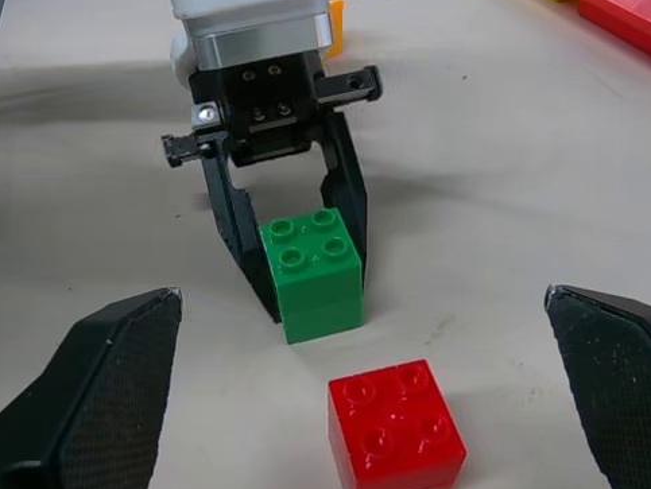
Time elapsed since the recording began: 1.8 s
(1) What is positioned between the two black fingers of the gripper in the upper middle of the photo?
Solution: A green block with studs on top is positioned between the two black fingers.
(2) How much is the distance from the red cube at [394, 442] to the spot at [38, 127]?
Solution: Approx. 0.280 m
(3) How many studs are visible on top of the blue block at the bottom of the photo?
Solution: The block at the bottom of the photo is red rather than blue, and four studs are visible on its top.
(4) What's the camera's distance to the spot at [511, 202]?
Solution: Approx. 0.265 m
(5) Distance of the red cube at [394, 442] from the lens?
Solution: Approx. 0.147 m
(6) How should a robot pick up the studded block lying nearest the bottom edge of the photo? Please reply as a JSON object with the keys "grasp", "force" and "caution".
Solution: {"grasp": "close the fingers on two opposite flat sides", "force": "moderate", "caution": "avoid striking the other gripper nearby"}
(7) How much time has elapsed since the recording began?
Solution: The time elapsed since the recording began is 1.8 s.
